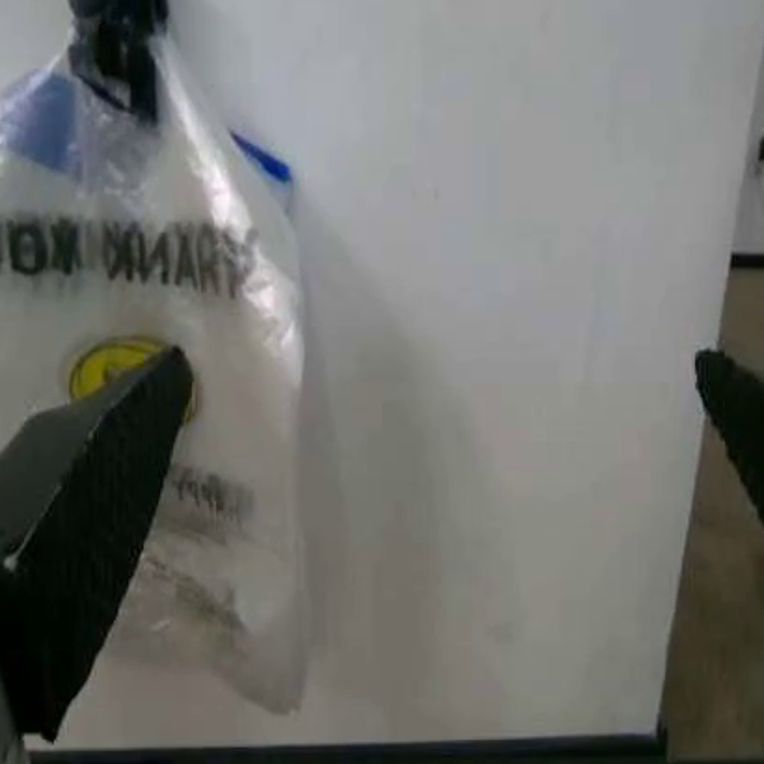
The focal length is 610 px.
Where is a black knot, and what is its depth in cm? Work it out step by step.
Position in the image: (120, 0)
Edge pixels: (73, 15), (165, 26)
Size in the image = sqrt((165 - 73)^2 + (26 - 15)^2) = 93 px
True size ≈ 6.6 cm
Distance = focal length * true size / size in the image = 610 * 6.6 / 93 = 43.3 cm
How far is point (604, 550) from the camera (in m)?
0.598
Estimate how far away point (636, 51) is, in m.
0.488
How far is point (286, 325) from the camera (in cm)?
41.4
